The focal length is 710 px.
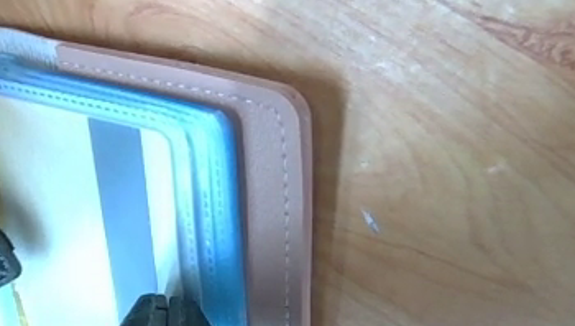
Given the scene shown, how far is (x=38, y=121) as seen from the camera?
141mm

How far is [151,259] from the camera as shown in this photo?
0.471ft

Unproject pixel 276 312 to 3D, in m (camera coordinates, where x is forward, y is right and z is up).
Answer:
(0.139, -0.002, -0.029)

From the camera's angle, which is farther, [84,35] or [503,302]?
[84,35]

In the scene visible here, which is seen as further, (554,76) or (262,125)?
(262,125)

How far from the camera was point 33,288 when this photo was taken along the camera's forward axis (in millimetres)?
167

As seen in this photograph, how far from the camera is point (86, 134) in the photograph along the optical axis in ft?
0.45

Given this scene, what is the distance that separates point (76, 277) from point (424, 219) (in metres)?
0.08

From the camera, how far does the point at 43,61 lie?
0.487 feet

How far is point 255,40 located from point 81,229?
5.9cm

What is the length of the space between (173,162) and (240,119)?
1.5cm

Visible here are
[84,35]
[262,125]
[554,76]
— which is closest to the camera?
[554,76]

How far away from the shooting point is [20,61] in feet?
0.49

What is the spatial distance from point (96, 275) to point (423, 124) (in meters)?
0.08

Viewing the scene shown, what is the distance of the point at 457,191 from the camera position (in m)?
0.12

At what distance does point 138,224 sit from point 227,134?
0.03 metres

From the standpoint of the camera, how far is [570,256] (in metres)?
0.11

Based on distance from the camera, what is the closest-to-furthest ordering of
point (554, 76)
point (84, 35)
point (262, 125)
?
1. point (554, 76)
2. point (262, 125)
3. point (84, 35)

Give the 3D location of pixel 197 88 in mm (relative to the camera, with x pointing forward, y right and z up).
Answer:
(129, -17, 14)

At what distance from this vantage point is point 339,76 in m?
0.12

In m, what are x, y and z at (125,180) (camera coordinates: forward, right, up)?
(0.137, -0.032, -0.003)

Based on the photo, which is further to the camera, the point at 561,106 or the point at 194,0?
the point at 194,0
